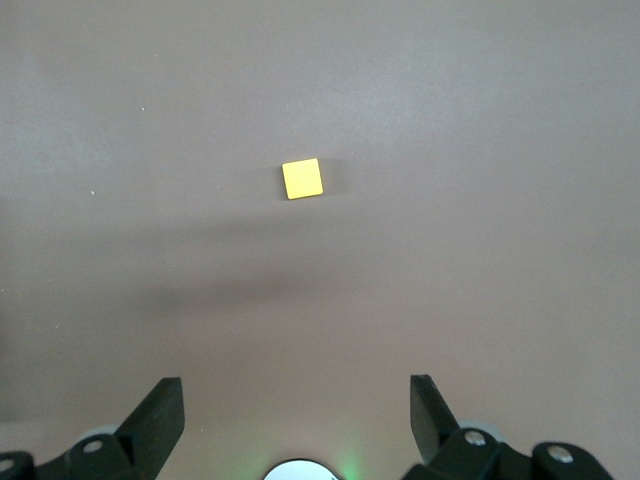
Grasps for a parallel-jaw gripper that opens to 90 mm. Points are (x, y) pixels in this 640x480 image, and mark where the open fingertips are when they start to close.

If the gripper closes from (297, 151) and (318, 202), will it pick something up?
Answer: Yes

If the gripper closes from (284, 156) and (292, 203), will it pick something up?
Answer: Yes

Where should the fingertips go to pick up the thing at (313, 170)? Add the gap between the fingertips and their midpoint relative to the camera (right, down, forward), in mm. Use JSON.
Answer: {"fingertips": [[280, 182], [327, 174]], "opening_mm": 70, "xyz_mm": [-27, -93, 567]}

